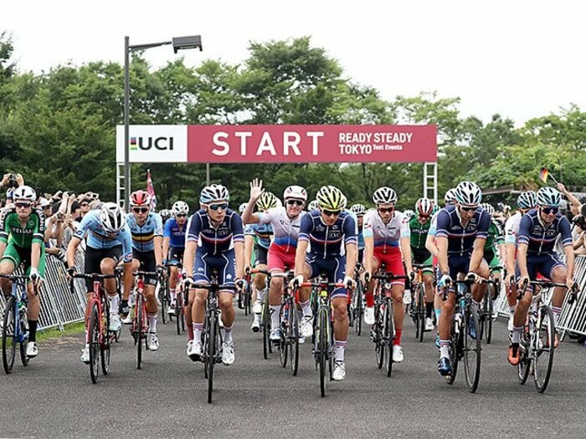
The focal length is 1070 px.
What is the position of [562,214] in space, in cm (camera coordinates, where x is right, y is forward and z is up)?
(298, 1185, 6)

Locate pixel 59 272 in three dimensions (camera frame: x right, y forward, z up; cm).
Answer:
(-410, 1878, -92)

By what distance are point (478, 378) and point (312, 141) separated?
2689 centimetres

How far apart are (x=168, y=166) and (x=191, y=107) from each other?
848cm

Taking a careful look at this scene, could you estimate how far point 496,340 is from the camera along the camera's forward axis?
654 inches

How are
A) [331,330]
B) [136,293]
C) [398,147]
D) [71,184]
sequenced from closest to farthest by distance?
[331,330]
[136,293]
[398,147]
[71,184]

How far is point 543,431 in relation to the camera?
859 centimetres

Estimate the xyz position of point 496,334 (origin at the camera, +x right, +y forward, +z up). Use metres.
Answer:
(3.40, 17.88, -1.91)

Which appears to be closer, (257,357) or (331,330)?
(331,330)

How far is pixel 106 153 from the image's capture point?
5800 centimetres

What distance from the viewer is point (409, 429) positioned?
8.65 meters

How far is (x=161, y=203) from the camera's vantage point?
2564 inches

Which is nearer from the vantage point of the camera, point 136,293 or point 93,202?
point 136,293

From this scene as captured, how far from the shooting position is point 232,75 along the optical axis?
238 feet

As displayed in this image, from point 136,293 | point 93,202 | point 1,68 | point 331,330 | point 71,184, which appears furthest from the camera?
point 1,68

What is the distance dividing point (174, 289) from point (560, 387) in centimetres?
900

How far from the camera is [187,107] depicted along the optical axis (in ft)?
237

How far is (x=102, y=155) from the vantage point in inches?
2281

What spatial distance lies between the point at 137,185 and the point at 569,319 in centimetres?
4372

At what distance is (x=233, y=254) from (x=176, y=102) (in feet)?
204

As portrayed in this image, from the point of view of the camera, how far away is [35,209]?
41.4ft

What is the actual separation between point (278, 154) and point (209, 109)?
34206 mm

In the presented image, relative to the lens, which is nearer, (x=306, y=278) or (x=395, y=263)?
(x=306, y=278)
